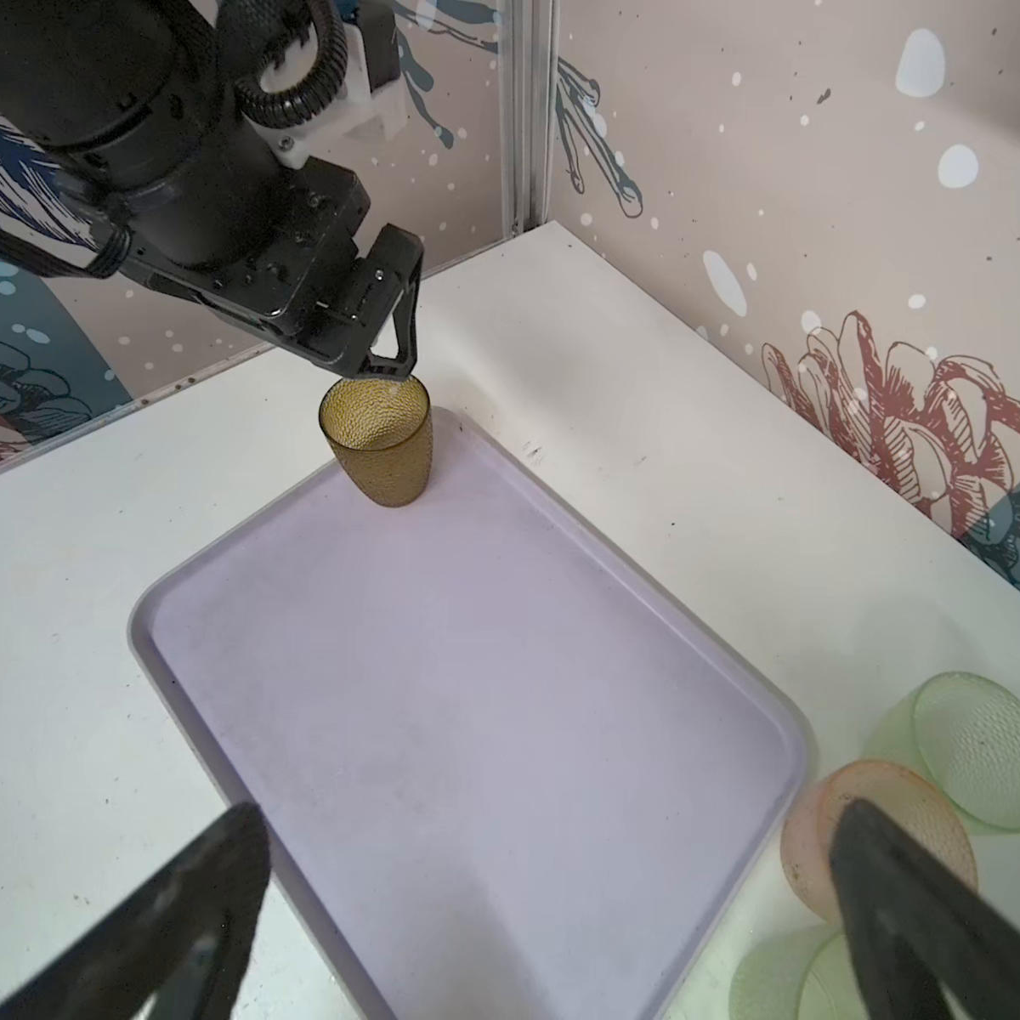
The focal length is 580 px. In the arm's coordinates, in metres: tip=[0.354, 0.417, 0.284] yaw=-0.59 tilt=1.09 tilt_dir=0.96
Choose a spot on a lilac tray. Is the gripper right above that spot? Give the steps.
Lilac tray: at (462, 706)
Spot straight below the gripper: (528, 905)
Error right in the picture ≈ -0.043 m
Error up in the picture ≈ 0.100 m
Picture right, in the arm's axes = (cos(yaw), sin(yaw)) = (cos(-0.59), sin(-0.59)) = (0.831, -0.556)
Picture up, in the arm's axes = (-sin(yaw), cos(yaw)) = (0.556, 0.831)
Move = error right × picture right + error up × picture up = -0.043 × (0.831, -0.556) + 0.100 × (0.556, 0.831) = (0.020, 0.107) m
New position = tip + move = (0.354, 0.417) + (0.020, 0.107) = (0.374, 0.524) m
Length of the move = √(0.020² + 0.107²) = 0.109 m
Lined up (within 0.02 m)? 0.109 ≥ 0.02, so no
